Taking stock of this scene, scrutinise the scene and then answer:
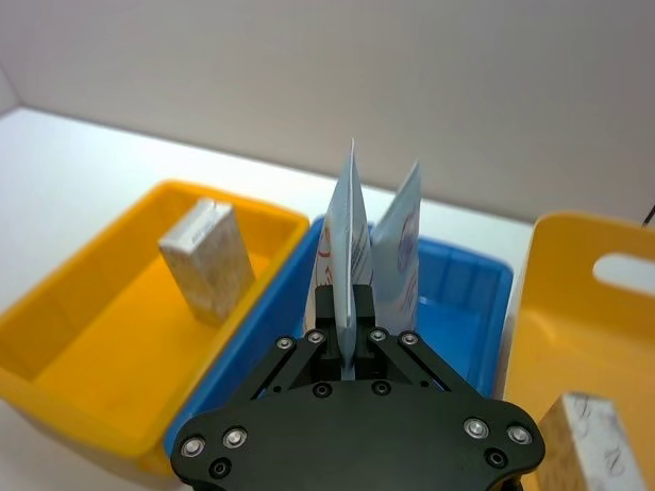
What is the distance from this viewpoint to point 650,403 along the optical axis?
0.330 m

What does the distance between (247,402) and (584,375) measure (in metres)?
0.338

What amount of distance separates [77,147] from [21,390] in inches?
18.78

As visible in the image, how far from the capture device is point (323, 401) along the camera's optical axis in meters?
0.117

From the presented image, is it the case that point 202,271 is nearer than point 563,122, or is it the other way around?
point 202,271

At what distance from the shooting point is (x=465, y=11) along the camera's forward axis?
365 millimetres

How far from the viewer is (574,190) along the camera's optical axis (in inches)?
17.24

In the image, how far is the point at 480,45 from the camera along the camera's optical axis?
0.379 metres

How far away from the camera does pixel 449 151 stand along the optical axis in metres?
0.469

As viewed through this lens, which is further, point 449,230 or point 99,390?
point 449,230

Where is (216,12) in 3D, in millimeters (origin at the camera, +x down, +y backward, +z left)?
(-262, -466, 125)

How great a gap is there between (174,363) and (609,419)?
0.332m

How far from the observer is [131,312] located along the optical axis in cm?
41.0

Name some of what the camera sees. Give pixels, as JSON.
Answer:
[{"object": "gripped tube", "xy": [349, 233]}]

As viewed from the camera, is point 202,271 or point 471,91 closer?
point 202,271

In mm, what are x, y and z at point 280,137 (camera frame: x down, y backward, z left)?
(-144, -557, 63)

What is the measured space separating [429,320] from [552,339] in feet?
0.359

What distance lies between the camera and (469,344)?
0.373 m
